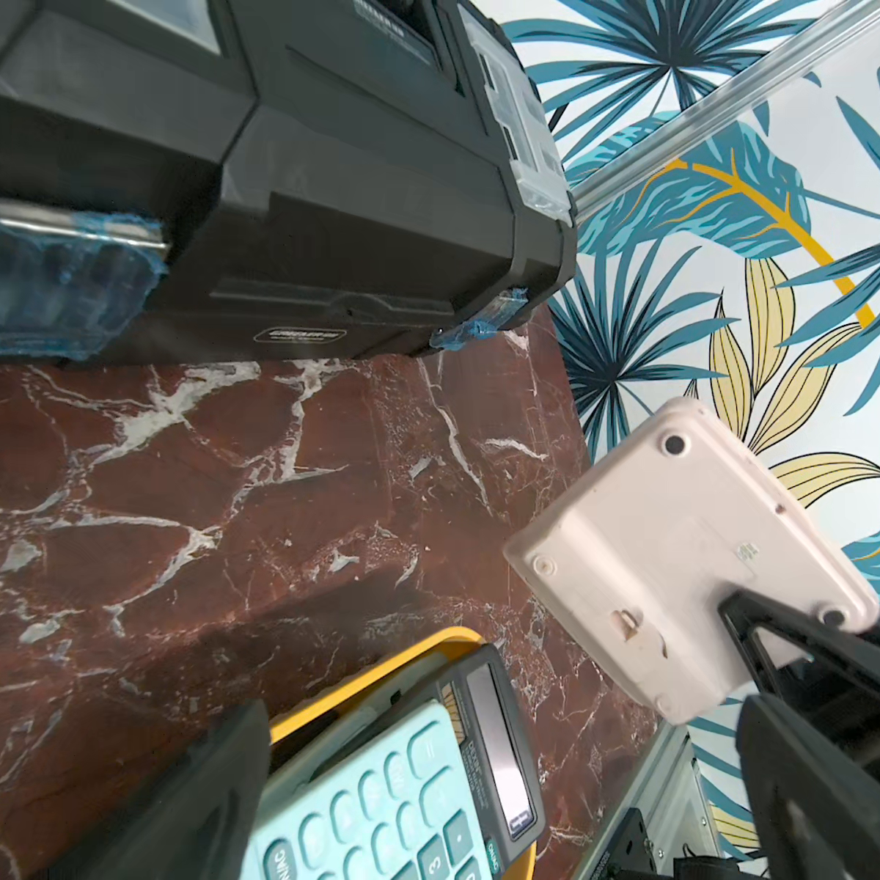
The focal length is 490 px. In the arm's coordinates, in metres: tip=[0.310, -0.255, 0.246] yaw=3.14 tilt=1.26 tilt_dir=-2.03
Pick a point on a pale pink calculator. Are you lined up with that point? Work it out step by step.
Pale pink calculator: at (676, 556)
Going straight down, the gripper lands at: (69, 745)
Offset right in the image ≈ 0.131 m
Offset up in the image ≈ 0.066 m
Image right, in the arm's axes = (cos(yaw), sin(yaw)) = (cos(3.14), sin(3.14)) = (-1.000, 0.002)
Image up, in the arm's axes = (-sin(yaw), cos(yaw)) = (-0.002, -1.000)
Move = offset right · image right + offset up · image up = 0.131 · (-1.000, 0.002) + 0.066 · (-0.002, -1.000) = (-0.131, -0.066) m
Goal = tip + move = (0.310, -0.255) + (-0.131, -0.066) = (0.179, -0.321) m
Distance to move = √((-0.131)² + (-0.066)²) = 0.147 m
Lined up (within 0.02 m)? 0.147 ≥ 0.02, so no
